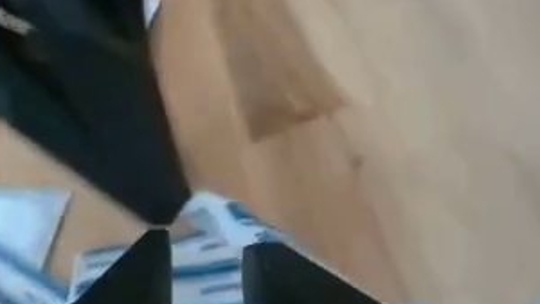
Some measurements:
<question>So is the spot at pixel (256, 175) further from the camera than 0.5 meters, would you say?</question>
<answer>no</answer>
